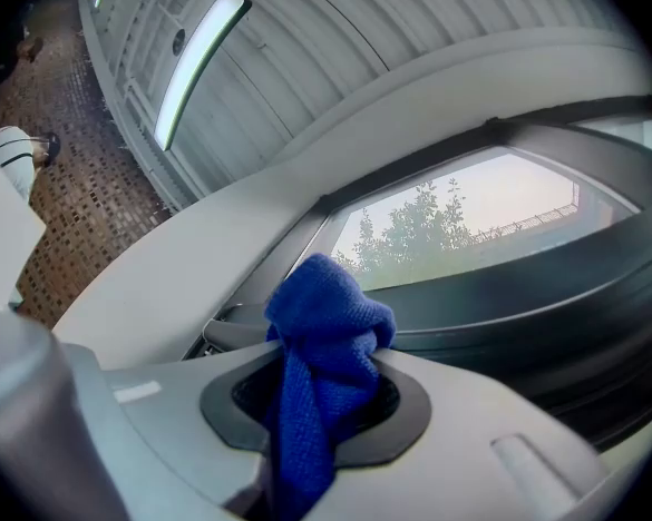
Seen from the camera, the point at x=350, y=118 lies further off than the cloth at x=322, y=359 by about 566 mm.
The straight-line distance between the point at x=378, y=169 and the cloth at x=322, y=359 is 890 mm.
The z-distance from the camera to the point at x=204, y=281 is 386 mm.
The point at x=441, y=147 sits 582 mm from the camera.
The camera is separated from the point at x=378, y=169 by 763 mm.
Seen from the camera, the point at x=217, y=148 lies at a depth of 1196 mm.
